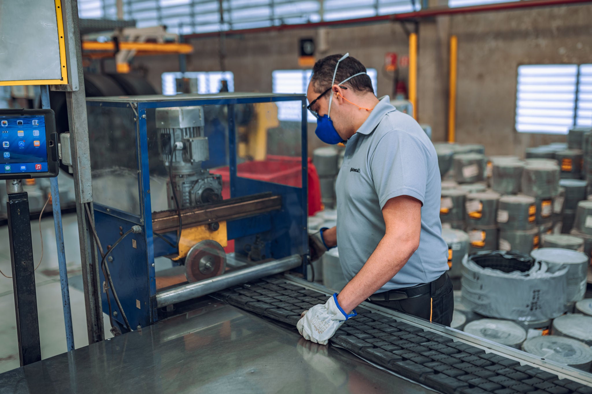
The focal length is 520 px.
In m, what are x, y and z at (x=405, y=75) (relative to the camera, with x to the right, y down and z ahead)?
(1.85, -2.05, 8.86)

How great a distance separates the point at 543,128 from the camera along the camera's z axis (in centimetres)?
760

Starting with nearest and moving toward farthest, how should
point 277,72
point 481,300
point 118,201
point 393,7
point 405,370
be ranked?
point 405,370 < point 118,201 < point 481,300 < point 393,7 < point 277,72

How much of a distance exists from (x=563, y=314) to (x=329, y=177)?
317 cm

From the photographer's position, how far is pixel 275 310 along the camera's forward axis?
6.79 feet

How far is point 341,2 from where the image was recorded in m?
9.90

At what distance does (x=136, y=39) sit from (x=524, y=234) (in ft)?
19.7

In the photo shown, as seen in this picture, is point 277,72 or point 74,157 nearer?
point 74,157

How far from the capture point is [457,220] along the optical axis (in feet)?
16.2

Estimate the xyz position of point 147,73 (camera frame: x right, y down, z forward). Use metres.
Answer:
(-3.86, -3.21, 13.62)

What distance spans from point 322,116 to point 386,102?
0.87 ft

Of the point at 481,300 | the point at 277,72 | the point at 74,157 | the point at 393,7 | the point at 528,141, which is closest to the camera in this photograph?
the point at 74,157

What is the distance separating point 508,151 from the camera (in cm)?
785

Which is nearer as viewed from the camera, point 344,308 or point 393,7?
point 344,308

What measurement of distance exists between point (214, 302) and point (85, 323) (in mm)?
1392

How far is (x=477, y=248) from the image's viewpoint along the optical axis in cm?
488

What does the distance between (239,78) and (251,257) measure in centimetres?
931

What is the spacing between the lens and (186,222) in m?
2.35

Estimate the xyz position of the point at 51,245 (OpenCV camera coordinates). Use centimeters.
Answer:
(-226, 45, 484)

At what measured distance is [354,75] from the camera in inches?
80.1

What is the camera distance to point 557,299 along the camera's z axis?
3227 millimetres

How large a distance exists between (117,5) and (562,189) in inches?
291

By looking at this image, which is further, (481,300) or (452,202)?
(452,202)
